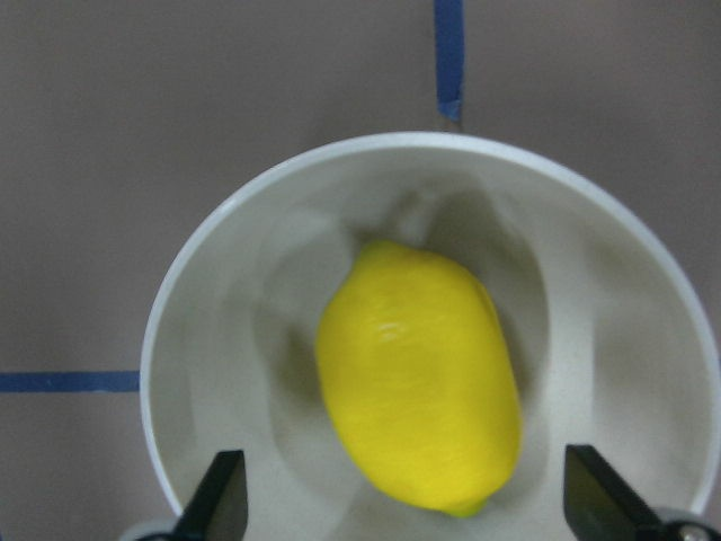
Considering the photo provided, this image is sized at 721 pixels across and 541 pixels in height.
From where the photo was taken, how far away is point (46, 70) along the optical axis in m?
0.204

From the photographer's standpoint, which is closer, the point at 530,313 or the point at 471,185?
the point at 471,185

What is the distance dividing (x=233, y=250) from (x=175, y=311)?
0.024 meters

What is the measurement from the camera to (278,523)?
18.5 centimetres

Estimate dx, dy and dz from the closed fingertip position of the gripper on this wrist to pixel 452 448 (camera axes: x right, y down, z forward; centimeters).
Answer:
(1.6, -0.2, 0.4)

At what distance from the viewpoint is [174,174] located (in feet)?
0.676

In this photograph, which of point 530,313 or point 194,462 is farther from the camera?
point 530,313

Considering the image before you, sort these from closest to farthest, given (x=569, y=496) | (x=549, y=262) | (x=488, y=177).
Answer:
(x=569, y=496), (x=488, y=177), (x=549, y=262)

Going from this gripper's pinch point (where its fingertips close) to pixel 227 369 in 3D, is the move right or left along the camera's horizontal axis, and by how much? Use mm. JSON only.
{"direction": "left", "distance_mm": 59}

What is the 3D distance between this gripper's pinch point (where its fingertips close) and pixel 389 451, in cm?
0.9

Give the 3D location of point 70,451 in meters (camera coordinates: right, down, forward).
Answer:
(-0.139, 0.085, 0.248)

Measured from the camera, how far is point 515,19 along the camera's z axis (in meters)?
0.173

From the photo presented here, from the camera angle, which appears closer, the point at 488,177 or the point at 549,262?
the point at 488,177

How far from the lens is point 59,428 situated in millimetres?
246

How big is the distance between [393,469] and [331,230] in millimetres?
84

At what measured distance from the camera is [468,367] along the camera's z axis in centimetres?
16.3

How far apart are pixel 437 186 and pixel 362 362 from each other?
6.4 centimetres

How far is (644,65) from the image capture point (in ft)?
0.559

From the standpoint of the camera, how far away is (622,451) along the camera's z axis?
0.170m

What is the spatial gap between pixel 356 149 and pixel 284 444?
0.120 metres

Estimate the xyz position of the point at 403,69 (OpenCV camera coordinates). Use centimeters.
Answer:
(1.5, -7.1, 18.3)

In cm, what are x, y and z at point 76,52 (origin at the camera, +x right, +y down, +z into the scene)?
(-11.0, -8.4, 20.0)

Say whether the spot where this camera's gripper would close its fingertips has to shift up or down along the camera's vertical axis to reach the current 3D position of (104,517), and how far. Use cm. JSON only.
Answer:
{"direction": "down", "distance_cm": 6.2}

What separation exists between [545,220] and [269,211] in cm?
9.0

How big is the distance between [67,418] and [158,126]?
0.472 ft

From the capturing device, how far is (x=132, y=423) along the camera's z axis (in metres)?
0.238

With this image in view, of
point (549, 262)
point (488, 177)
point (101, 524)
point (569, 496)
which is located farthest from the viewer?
point (101, 524)
